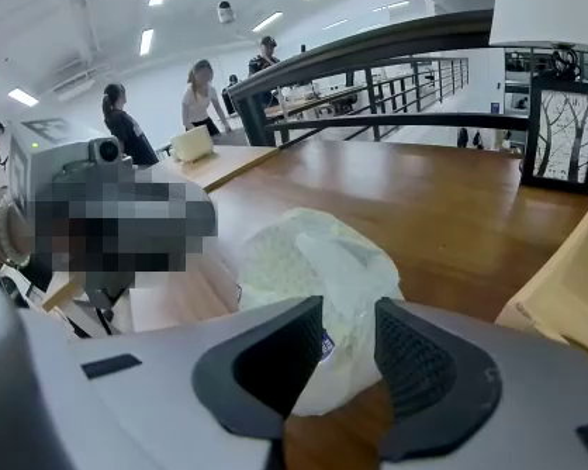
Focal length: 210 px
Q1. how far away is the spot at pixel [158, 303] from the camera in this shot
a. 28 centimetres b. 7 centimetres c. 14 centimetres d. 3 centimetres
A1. a

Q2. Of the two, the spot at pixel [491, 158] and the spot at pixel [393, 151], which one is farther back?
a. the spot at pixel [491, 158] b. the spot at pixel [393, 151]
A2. b

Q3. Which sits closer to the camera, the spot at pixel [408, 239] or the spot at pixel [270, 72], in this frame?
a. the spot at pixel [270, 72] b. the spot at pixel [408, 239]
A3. b

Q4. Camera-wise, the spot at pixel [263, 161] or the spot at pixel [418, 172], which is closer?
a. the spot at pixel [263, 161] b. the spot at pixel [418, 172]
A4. b

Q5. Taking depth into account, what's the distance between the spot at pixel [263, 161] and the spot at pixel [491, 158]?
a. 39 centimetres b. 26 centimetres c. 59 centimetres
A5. c

